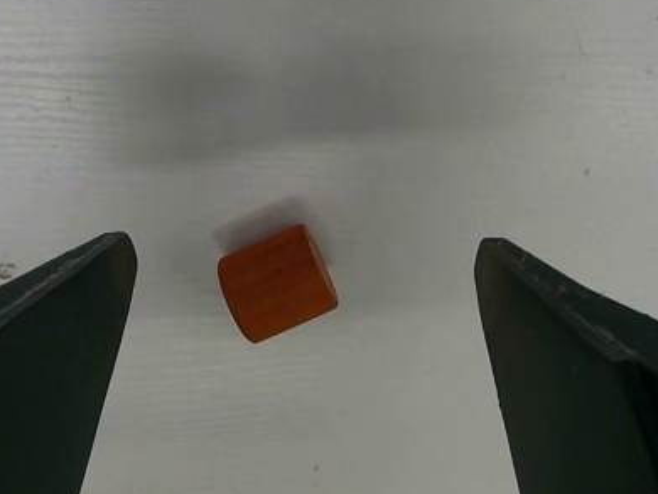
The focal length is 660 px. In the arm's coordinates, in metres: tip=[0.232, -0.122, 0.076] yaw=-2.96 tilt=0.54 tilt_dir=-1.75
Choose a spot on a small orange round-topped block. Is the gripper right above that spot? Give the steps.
Small orange round-topped block: pixel (277, 289)
Spot straight below the gripper: (272, 157)
Offset right in the image ≈ -0.003 m
Offset up in the image ≈ -0.032 m
Image right, in the arm's axes = (cos(yaw), sin(yaw)) = (cos(-2.96), sin(-2.96)) = (-0.984, -0.181)
Image up, in the arm's axes = (-sin(yaw), cos(yaw)) = (0.181, -0.984)
Move = offset right × image right + offset up × image up = -0.003 × (-0.984, -0.181) + (-0.032) × (0.181, -0.984) = (-0.003, 0.032) m
Target = tip + move = (0.232, -0.122) + (-0.003, 0.032) = (0.229, -0.090) m
Length of the move = √((-0.003)² + 0.032²) = 0.032 m
Lined up (within 0.02 m)? 0.032 ≥ 0.02, so no
